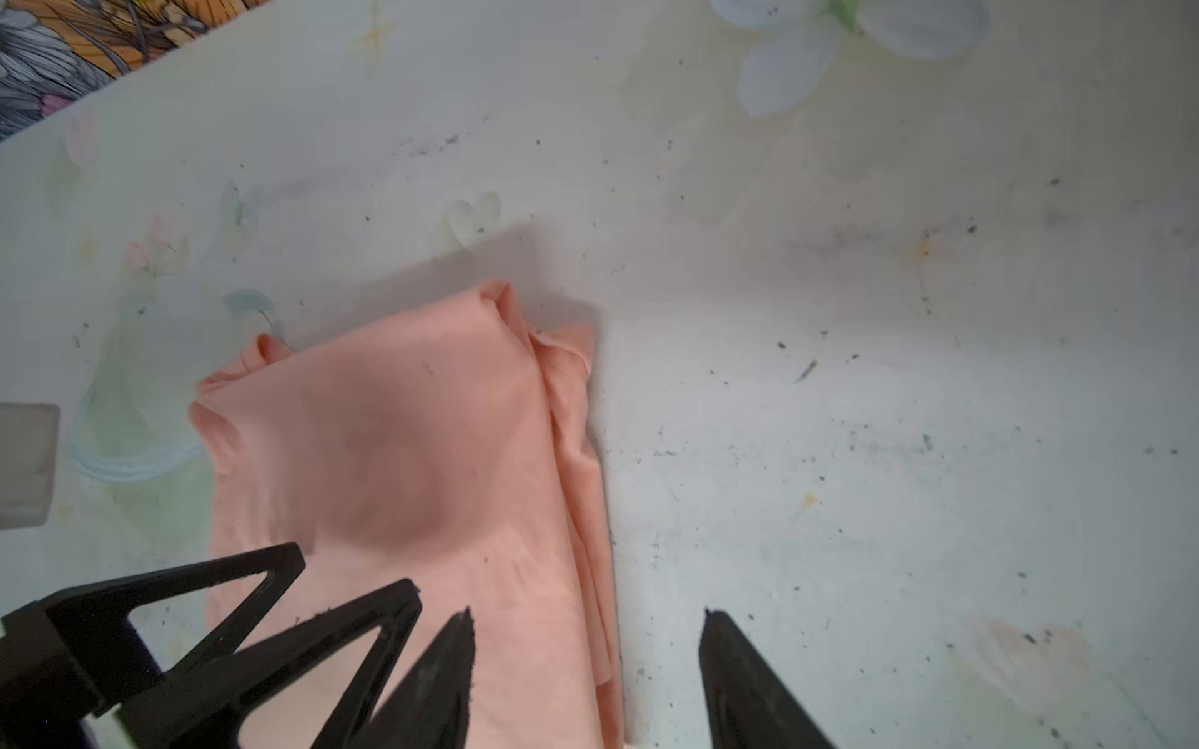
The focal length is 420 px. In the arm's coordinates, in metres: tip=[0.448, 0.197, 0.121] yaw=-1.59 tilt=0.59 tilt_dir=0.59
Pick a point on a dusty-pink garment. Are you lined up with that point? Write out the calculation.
Dusty-pink garment: pixel (401, 450)
Where the gripper would land: (668, 510)
Error right in the image ≈ -0.144 m
Error up in the image ≈ 0.023 m
Image right, in the arm's axes = (cos(yaw), sin(yaw)) = (cos(-1.59), sin(-1.59)) = (-0.019, -1.000)
Image up, in the arm's axes = (-sin(yaw), cos(yaw)) = (1.000, -0.019)
Move = error right · image right + error up · image up = -0.144 · (-0.019, -1.000) + 0.023 · (1.000, -0.019) = (0.026, 0.144) m
Target = tip + move = (0.448, 0.197) + (0.026, 0.144) = (0.474, 0.341) m
Length of the move = √(0.026² + 0.144²) = 0.146 m
Lined up (within 0.02 m)? 0.146 ≥ 0.02, so no
